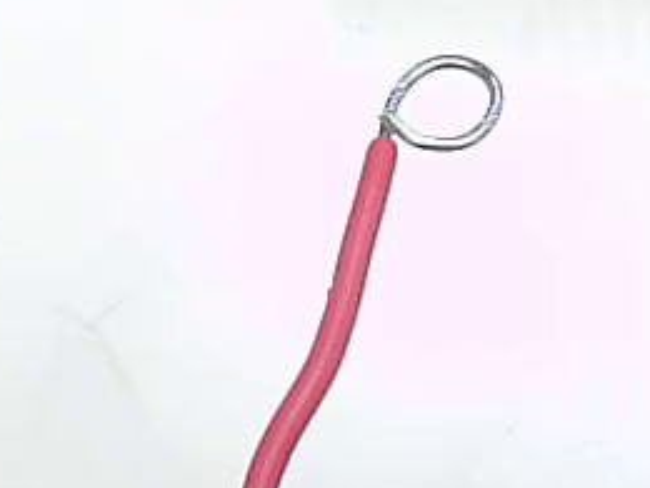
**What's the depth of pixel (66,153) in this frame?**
267 mm

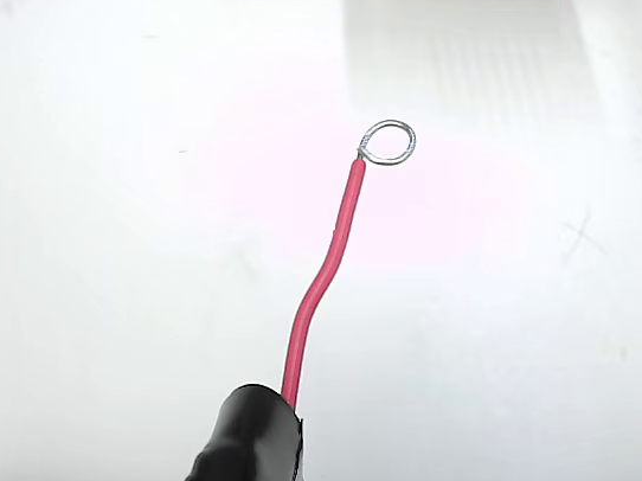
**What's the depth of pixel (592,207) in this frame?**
252 mm

